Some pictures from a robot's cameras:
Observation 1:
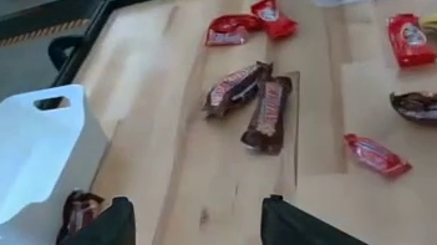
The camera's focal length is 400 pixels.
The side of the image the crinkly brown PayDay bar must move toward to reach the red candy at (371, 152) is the right.
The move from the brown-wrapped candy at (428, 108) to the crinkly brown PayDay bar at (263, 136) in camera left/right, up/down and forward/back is 13cm to the left, 2cm down and 6cm forward.
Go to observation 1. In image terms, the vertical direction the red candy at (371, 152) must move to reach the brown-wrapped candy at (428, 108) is up.
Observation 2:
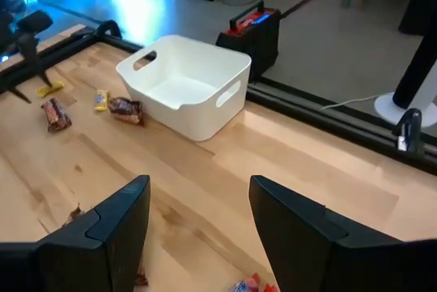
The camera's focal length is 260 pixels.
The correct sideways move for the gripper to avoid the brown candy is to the right.
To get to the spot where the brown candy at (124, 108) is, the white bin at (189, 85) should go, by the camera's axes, 11cm to the left, 5cm down and 5cm back.
